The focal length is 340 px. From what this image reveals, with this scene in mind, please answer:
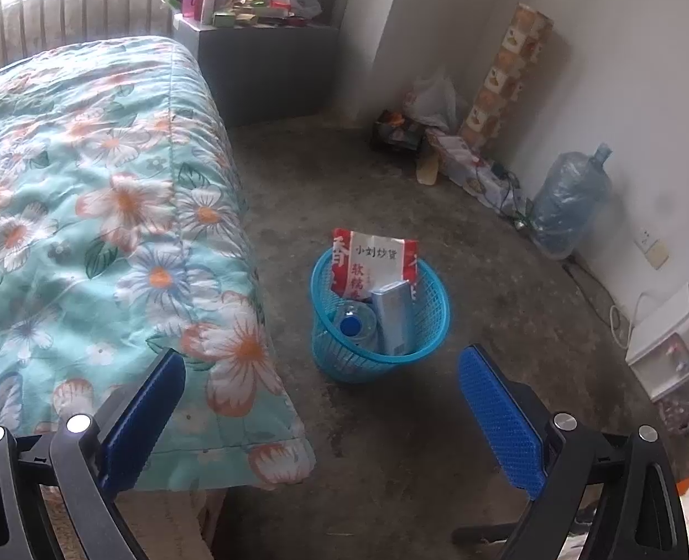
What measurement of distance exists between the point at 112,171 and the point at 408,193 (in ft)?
3.502

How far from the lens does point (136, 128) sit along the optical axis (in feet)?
0.812

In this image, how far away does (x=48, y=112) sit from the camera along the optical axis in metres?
0.240

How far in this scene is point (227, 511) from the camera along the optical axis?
478mm

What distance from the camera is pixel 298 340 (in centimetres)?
73.0

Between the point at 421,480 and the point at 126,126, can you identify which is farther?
the point at 421,480

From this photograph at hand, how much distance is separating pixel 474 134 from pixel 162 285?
1.465 m

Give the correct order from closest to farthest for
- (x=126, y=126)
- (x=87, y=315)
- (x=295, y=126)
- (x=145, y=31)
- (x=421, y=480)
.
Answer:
(x=87, y=315) < (x=126, y=126) < (x=421, y=480) < (x=295, y=126) < (x=145, y=31)

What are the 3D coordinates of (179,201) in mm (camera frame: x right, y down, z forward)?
(-120, -56, 222)

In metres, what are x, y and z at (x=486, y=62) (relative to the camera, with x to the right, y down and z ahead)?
(0.709, -1.030, 1.293)

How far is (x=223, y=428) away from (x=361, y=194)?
1.005 m

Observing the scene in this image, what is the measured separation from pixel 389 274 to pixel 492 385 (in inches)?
21.81

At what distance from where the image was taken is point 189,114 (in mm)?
285

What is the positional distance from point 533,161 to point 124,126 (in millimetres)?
1582

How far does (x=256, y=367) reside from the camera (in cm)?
18.7

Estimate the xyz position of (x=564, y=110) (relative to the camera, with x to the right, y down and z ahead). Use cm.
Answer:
(96.7, -70.4, 110.6)

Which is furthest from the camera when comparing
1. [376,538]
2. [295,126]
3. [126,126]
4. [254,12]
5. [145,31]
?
[145,31]

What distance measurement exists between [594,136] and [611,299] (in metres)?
0.704

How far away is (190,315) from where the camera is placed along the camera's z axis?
0.180m

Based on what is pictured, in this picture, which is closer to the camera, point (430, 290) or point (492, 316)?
point (430, 290)

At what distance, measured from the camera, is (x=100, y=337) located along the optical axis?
0.500 feet

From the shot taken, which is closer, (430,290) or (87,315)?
(87,315)

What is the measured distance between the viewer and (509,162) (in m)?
1.432
